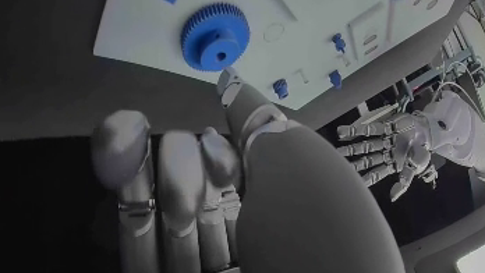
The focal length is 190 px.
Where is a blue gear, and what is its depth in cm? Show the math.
Position in the image: (216, 36)
Opposite edges: (215, 4), (215, 70)
Size in the image = 70 - 4 = 66 px
True size ≈ 4.5 cm
Depth = focal length · true size / size in the image = 190 · 4.5 / 66 = 13.0 cm
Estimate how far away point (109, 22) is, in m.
0.090
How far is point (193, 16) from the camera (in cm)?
12.1
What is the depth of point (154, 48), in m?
0.129
